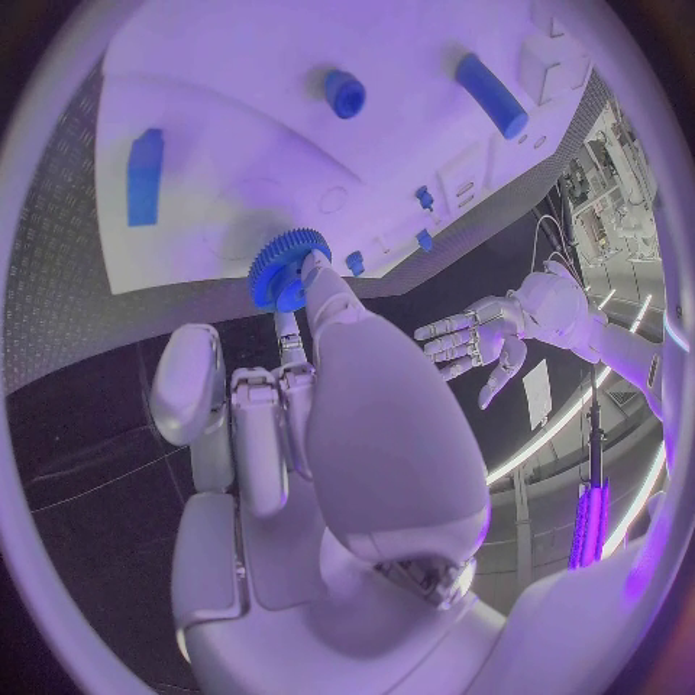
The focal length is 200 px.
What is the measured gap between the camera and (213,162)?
6.5cm

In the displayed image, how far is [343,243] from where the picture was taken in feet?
0.662

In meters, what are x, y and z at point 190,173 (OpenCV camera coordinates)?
(-0.070, -0.065, 0.061)

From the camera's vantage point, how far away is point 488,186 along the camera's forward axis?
0.627 feet

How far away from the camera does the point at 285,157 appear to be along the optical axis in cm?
8.4

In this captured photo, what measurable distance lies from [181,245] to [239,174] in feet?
0.176

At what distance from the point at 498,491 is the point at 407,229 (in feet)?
10.048

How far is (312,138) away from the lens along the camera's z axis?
7.0 centimetres

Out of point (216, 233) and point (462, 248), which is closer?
point (216, 233)

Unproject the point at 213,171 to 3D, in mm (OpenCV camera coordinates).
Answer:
(-62, -69, 68)

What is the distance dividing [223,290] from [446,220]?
0.323m

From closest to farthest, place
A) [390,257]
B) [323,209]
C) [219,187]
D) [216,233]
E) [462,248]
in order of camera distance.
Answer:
[219,187] → [216,233] → [323,209] → [390,257] → [462,248]

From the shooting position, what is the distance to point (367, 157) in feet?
0.311

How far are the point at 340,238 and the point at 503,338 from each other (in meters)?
0.277

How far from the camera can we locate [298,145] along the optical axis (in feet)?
0.266

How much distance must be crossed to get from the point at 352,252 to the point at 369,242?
0.025 metres

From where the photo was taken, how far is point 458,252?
1.711ft

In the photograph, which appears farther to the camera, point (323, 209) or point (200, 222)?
point (323, 209)

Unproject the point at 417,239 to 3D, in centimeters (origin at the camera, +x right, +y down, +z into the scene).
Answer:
(11.9, -13.3, 27.1)

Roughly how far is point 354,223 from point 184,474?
2.476ft

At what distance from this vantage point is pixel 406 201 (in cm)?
17.6

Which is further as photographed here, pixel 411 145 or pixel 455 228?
pixel 455 228

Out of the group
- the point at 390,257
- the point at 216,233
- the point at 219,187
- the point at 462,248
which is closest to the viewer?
the point at 219,187
